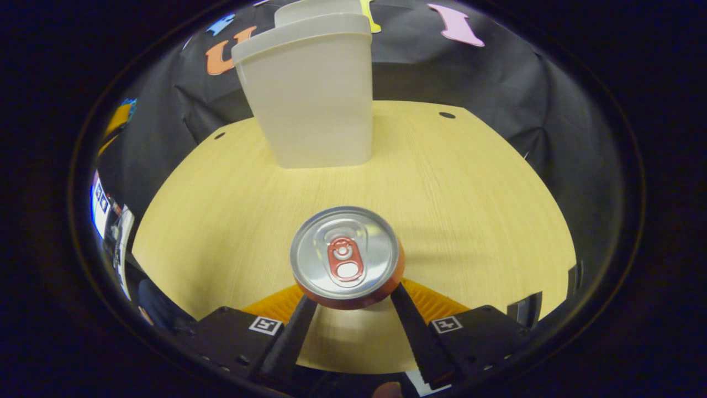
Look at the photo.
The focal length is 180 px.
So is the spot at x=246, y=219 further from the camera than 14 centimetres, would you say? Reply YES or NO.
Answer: YES
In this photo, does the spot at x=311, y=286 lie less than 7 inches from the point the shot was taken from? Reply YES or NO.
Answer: YES
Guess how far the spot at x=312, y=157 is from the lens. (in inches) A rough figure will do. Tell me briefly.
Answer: In this image, the depth of the spot at x=312, y=157 is roughly 11 inches.
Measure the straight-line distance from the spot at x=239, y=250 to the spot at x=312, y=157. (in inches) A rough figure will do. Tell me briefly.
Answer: A string stretched from the spot at x=239, y=250 to the spot at x=312, y=157 would measure 8 inches.
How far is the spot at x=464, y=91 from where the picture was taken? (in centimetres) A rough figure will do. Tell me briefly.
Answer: Seen from the camera, the spot at x=464, y=91 lies at a depth of 42 centimetres.
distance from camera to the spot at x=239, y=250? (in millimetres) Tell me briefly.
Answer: From where the picture was taken, the spot at x=239, y=250 is about 199 millimetres away.
